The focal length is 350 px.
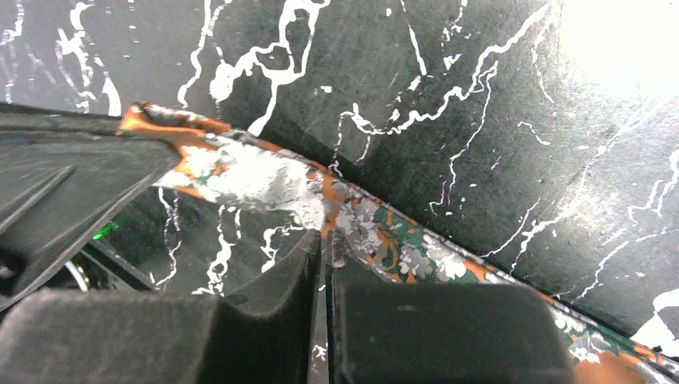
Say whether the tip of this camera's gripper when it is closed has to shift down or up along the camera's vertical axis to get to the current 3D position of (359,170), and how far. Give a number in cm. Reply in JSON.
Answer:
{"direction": "up", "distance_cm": 2.9}

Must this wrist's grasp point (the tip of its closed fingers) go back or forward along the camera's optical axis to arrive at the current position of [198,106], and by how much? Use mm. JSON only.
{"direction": "forward", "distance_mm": 35}

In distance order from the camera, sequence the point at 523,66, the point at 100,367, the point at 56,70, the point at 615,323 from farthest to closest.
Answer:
the point at 56,70, the point at 615,323, the point at 523,66, the point at 100,367

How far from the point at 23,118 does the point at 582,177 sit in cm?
20.1

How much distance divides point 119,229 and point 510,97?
0.910 ft

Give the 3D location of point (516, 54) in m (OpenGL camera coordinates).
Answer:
(0.061, 0.049, -0.119)

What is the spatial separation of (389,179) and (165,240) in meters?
0.176

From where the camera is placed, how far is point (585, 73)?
11.3cm

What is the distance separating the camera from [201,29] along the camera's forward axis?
16.5 centimetres

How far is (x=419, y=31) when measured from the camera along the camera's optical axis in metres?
0.128

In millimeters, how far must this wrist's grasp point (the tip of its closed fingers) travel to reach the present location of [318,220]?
15

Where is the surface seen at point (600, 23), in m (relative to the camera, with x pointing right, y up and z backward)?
(0.081, 0.054, -0.107)

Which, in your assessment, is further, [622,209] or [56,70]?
[56,70]

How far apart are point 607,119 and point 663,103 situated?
0.047 feet

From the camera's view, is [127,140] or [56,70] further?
[56,70]

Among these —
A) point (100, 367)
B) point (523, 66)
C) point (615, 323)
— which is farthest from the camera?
point (615, 323)

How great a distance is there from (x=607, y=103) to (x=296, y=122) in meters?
0.121

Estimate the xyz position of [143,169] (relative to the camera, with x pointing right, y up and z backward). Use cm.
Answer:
(-7.8, 1.0, -13.7)

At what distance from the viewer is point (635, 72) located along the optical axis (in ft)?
0.355

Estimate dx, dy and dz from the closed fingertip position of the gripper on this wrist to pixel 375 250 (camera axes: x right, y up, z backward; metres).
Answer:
(0.023, -0.006, -0.004)

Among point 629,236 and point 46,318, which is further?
point 629,236

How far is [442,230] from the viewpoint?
15.7cm

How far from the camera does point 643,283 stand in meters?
0.132

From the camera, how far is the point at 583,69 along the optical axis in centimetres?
11.3

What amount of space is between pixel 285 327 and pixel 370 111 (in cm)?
10.4

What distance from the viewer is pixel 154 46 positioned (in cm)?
18.0

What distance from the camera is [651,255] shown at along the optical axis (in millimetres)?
127
